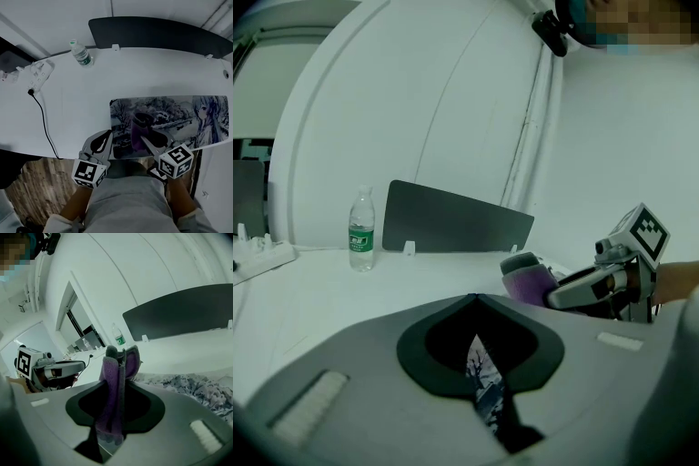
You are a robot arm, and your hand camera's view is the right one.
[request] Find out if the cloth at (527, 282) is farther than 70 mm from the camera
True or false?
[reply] True
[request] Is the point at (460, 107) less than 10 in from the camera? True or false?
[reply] False
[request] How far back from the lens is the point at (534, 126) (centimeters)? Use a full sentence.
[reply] In this image, the depth of the point at (534, 126) is roughly 61.4 cm.
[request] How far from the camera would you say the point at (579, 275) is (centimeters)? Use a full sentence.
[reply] The point at (579, 275) has a depth from the camera of 16.8 cm.
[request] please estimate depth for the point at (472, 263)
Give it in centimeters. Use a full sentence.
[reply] The point at (472, 263) has a depth from the camera of 56.5 cm.
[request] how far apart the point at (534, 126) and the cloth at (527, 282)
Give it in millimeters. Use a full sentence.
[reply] Measured point to point, the point at (534, 126) and the cloth at (527, 282) are 874 mm apart.
